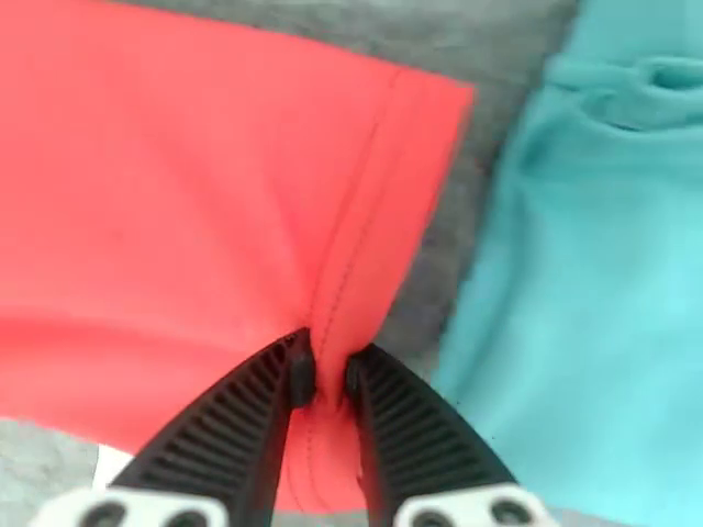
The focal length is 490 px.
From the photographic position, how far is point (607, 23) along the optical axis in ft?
0.449

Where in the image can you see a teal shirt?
(570, 219)

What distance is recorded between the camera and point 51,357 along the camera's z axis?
0.521 ft

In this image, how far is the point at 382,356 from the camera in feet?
0.401

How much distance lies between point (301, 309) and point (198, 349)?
1.49 inches

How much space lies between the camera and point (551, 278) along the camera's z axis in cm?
15.4

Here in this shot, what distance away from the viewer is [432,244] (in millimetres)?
167

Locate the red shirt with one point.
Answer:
(199,199)

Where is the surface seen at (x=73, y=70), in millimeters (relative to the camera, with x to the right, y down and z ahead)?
(-81, -54, 138)

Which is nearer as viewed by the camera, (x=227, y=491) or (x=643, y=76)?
(x=227, y=491)

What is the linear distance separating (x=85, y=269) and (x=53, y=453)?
91 millimetres

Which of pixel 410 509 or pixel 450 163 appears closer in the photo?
pixel 410 509

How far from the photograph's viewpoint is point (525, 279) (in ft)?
0.513

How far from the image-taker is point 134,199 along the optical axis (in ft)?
0.485

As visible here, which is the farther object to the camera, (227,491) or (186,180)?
(186,180)

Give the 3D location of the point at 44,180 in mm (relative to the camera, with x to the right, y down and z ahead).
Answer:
(-94, -25, 146)

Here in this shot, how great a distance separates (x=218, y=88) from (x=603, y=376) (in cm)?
15.1

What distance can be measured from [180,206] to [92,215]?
2.7 cm

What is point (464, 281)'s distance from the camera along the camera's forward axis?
0.172m
